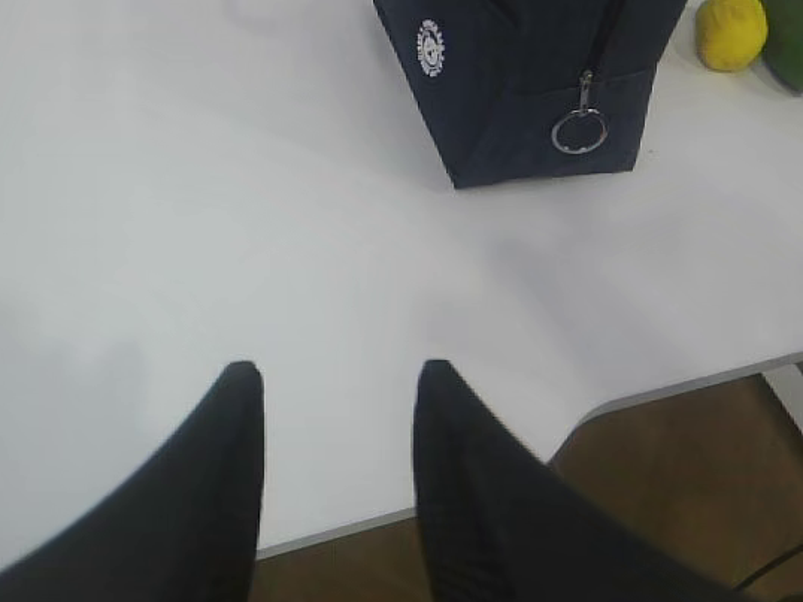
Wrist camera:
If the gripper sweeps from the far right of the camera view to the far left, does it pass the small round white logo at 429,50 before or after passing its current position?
before
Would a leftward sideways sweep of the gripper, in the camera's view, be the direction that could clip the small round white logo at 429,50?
no
